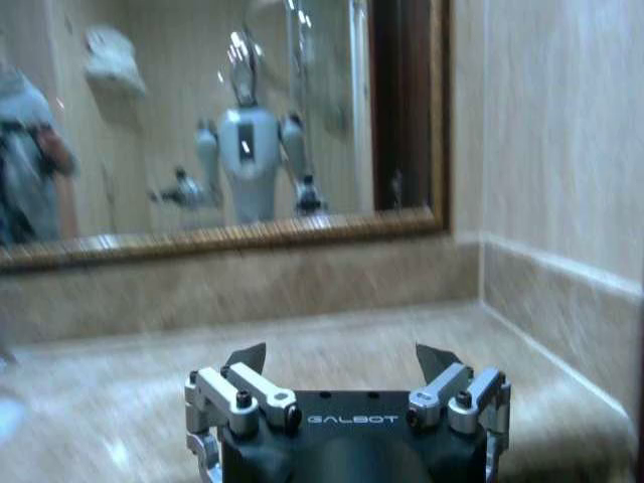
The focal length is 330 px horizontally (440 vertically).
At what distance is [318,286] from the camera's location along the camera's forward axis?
76.8 cm

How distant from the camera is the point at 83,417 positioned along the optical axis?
0.52m

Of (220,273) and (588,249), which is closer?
(588,249)

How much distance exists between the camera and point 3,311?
73.4cm

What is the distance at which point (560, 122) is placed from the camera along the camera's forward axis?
21.43 inches

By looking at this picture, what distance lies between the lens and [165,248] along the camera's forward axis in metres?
0.73

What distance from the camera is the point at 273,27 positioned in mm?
560

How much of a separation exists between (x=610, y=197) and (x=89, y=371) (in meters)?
0.93

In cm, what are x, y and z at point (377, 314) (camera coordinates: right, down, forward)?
(12.4, 11.7, 76.6)

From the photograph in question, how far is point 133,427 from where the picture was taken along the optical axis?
0.49 metres

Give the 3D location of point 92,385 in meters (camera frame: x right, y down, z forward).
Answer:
(-0.431, 0.192, 0.601)

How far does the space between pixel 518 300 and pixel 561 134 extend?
25.2cm

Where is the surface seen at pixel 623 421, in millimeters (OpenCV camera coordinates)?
(406, 177, 443)

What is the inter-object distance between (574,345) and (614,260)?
0.12m

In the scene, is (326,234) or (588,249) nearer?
(588,249)

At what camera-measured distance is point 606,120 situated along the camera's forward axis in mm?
468

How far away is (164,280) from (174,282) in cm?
2.3

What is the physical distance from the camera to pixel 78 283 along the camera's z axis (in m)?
0.74

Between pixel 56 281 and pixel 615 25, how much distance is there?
1.08m

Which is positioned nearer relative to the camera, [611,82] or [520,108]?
[611,82]

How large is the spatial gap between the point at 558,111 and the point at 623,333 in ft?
0.92
